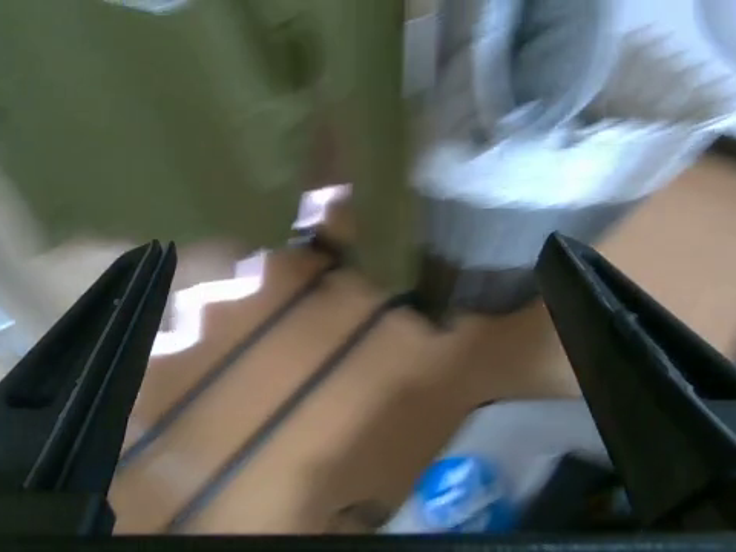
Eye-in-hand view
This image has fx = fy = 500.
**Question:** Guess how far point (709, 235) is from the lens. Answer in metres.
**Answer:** 1.148

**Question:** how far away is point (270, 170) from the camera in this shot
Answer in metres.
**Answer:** 0.540

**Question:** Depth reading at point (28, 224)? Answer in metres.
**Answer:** 0.632

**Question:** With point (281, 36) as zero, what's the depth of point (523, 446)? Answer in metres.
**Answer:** 0.173

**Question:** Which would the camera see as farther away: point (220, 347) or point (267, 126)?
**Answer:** point (220, 347)

